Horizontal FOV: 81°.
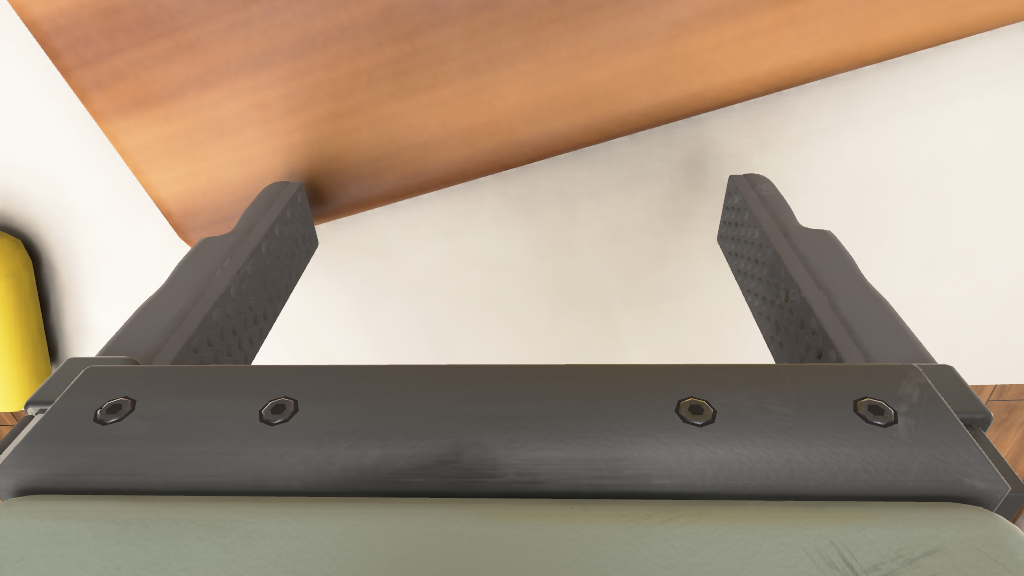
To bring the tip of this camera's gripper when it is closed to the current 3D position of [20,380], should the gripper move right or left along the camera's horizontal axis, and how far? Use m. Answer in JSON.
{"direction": "left", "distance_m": 0.178}

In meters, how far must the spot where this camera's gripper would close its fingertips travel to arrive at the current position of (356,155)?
0.045

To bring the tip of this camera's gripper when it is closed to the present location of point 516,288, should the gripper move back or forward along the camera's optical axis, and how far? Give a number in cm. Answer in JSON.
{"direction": "forward", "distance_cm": 5.1}

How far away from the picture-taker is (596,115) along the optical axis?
15.5 centimetres

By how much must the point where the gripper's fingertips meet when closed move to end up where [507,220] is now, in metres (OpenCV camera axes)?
(-0.002, -0.001, 0.036)

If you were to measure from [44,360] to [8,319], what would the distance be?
30 millimetres

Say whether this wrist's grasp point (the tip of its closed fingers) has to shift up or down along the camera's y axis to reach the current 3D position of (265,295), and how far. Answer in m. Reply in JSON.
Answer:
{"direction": "down", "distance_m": 0.023}

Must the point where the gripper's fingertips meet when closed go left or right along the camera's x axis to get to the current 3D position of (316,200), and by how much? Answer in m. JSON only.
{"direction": "left", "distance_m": 0.056}

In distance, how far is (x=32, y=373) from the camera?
0.722 ft

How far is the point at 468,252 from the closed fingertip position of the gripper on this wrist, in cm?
4.7

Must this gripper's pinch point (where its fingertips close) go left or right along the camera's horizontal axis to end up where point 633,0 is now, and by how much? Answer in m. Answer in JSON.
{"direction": "right", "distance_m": 0.028}

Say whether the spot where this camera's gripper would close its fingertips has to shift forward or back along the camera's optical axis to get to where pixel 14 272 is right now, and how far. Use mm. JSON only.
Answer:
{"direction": "forward", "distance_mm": 33}

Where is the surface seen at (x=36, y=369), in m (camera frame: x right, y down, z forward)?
(-0.176, 0.030, 0.221)

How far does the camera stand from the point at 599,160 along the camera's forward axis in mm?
186

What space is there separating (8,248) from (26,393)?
0.060 metres

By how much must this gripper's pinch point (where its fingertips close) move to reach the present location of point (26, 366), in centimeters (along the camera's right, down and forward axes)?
(-17.6, 4.9, 5.3)

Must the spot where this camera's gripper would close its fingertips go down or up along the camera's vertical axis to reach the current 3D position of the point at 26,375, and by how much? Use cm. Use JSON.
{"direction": "down", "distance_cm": 5.3}

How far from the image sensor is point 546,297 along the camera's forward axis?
8.50 inches

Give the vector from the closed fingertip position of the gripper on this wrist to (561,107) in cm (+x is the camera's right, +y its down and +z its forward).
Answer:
(1.2, -2.6, -0.8)
